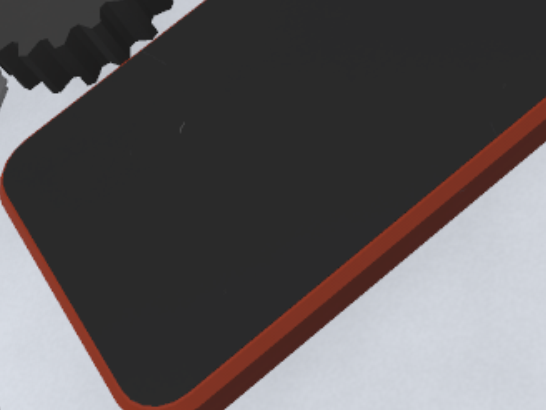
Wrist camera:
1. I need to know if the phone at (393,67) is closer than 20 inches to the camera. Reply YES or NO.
YES.
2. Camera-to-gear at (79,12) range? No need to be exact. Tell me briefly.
Looks like 8 inches.
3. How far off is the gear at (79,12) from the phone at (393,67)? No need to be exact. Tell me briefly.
About 3 inches, straight-line.
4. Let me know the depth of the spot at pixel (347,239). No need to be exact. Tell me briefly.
It's roughly 6 inches from the lens.
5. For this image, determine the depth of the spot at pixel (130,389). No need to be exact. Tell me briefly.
Somewhere near 6 inches.
